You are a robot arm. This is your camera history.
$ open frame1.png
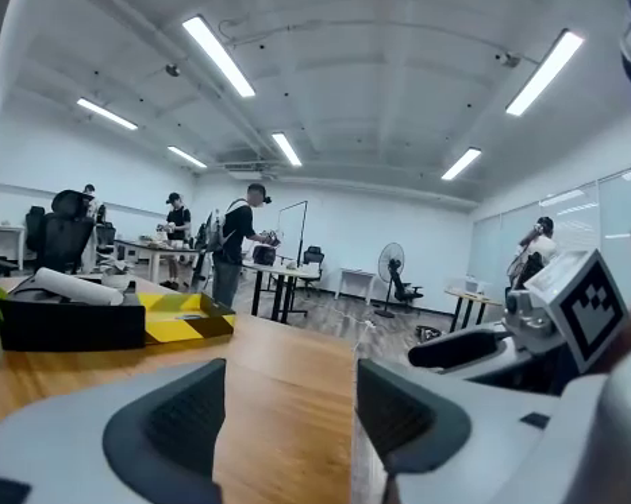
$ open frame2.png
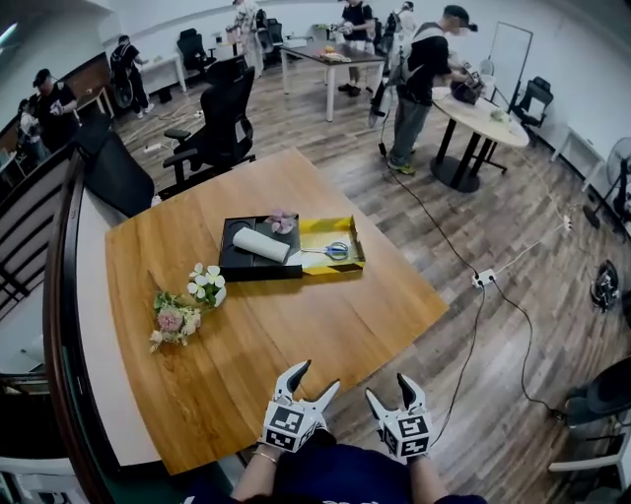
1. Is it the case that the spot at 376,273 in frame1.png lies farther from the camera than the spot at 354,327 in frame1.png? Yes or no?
Yes
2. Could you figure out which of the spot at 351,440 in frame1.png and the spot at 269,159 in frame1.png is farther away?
spot at 269,159 in frame1.png
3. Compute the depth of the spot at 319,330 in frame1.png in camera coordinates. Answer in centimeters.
249
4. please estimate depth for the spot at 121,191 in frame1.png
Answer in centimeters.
337
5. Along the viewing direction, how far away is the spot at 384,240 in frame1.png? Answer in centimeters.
493
